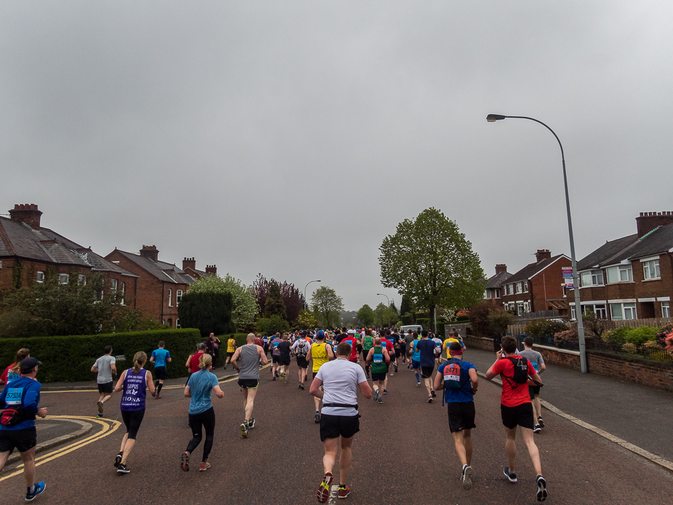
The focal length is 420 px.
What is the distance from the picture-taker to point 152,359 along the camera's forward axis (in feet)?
38.0

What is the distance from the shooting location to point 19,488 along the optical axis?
556cm

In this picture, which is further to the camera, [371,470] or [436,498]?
[371,470]

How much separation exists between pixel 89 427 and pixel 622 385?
46.3 ft

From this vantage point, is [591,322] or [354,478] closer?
[354,478]

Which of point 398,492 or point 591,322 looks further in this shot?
point 591,322

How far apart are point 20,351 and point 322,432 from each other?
5.12m

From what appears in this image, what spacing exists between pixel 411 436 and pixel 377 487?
2.53 m

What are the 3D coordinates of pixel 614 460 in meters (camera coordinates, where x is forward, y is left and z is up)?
(6.20, -4.11, -3.06)

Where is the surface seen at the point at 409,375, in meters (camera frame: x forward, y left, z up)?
(17.17, -2.98, -5.02)

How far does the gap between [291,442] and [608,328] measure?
1697 cm

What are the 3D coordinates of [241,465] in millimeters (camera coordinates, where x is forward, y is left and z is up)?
(5988, 1349, -3045)

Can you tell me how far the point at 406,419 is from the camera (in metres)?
8.80

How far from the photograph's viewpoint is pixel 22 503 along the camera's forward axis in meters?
4.98

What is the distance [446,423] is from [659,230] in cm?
3332

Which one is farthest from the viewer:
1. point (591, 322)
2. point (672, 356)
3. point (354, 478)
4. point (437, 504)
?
point (591, 322)

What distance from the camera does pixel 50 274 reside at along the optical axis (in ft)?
73.2

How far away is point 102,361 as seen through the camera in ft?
35.3

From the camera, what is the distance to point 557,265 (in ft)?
168

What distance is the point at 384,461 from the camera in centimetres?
604

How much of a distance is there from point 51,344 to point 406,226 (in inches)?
1272

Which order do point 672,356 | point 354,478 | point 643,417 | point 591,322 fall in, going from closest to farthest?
1. point 354,478
2. point 643,417
3. point 672,356
4. point 591,322

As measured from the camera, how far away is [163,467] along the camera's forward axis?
20.0 feet
